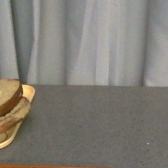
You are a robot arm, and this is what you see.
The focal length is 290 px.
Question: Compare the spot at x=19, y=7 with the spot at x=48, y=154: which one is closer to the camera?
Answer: spot at x=48, y=154

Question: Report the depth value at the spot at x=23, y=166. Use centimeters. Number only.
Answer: 44.2

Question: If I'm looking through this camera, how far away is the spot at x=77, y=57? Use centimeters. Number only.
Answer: 67.7

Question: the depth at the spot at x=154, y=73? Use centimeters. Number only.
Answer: 67.4

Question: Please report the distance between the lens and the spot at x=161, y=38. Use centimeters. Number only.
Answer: 62.8

